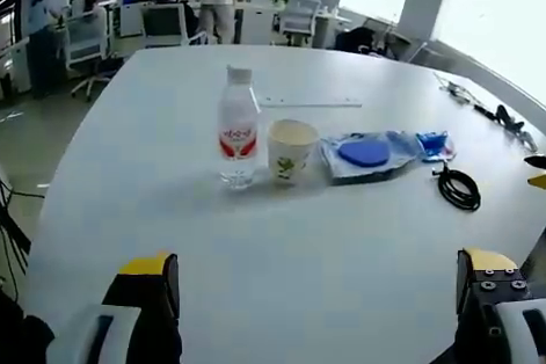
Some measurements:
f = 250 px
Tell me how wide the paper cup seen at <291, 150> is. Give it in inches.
2.6 inches

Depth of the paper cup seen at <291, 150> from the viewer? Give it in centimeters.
33.3 centimeters

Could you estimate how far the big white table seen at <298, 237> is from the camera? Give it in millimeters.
298 millimeters

